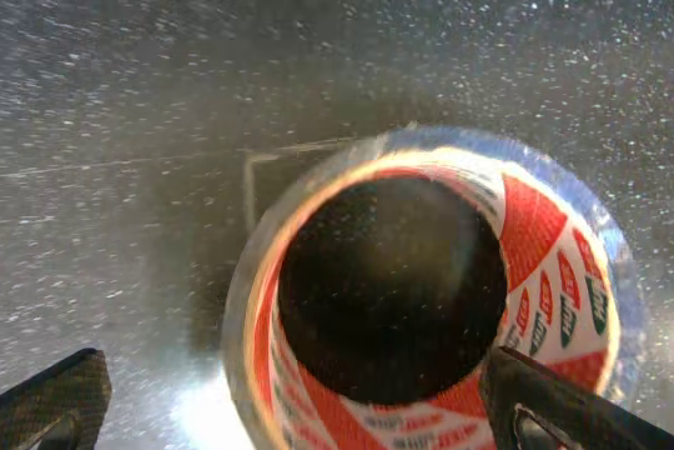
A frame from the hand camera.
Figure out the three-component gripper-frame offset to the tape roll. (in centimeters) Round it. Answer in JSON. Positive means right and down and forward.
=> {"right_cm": 6, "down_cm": -1, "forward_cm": 0}
